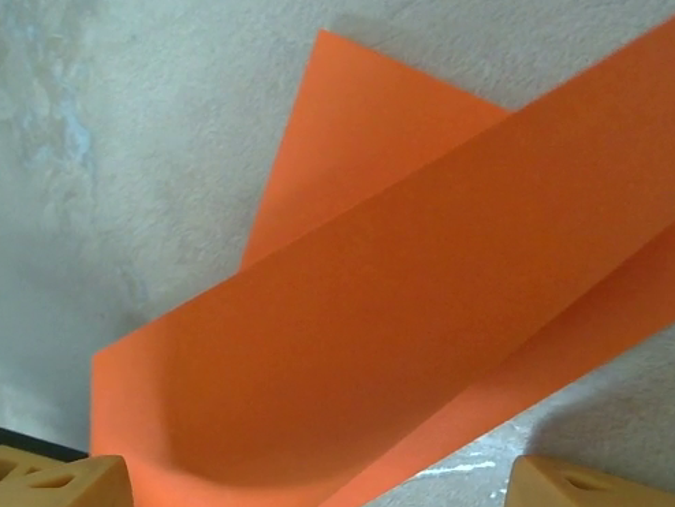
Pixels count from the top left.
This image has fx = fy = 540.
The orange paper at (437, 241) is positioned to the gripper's right.
